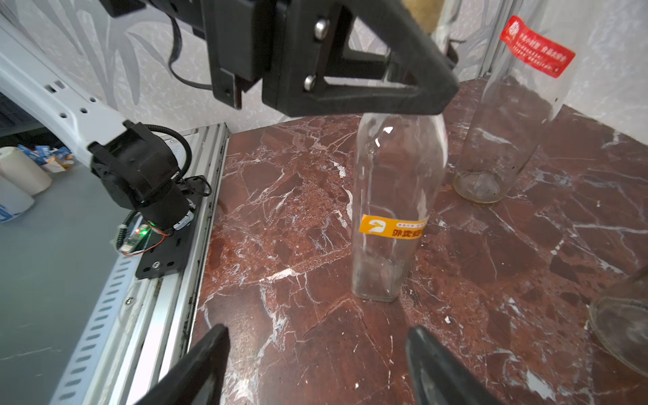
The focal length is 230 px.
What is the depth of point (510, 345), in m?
0.221
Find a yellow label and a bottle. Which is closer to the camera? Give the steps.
Yellow label: at (374, 225), depth ≈ 17.2 cm
Bottle: at (532, 78), depth ≈ 22.1 cm
Comparison: 17.2 < 22.1
Closer: yellow label
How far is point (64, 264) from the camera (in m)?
0.363
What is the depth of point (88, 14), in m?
0.442
